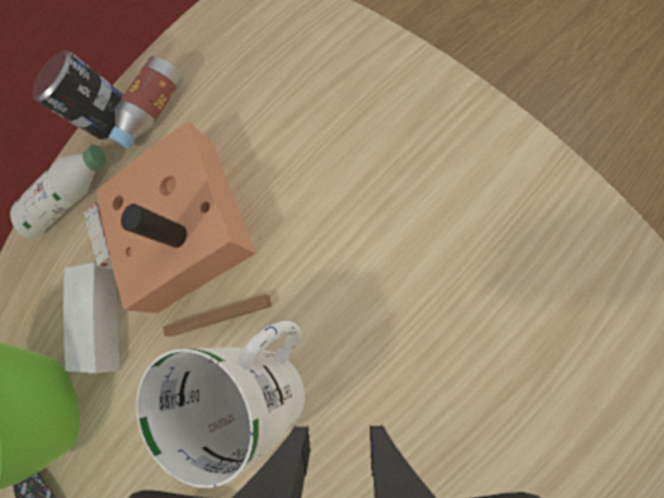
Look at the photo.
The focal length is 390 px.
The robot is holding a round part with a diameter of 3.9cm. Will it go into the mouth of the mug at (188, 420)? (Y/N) Y
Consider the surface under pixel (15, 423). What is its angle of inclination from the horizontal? about 85 degrees
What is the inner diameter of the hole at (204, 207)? about 1.0cm
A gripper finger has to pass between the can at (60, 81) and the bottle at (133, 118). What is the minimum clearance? about 1.7cm
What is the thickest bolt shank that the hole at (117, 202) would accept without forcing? about 1.6cm
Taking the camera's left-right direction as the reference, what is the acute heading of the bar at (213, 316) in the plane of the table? about 15 degrees
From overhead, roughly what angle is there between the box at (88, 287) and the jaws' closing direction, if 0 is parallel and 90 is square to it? about 87 degrees
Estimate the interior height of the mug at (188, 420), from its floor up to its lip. about 11.6cm
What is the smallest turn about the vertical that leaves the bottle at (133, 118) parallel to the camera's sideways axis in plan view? about 62 degrees
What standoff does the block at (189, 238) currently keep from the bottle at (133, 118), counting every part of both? about 5.1cm
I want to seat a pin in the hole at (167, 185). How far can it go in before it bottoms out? about 0.7cm
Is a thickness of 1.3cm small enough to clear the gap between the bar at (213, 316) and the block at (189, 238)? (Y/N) Y
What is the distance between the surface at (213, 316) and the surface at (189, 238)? about 7.5cm
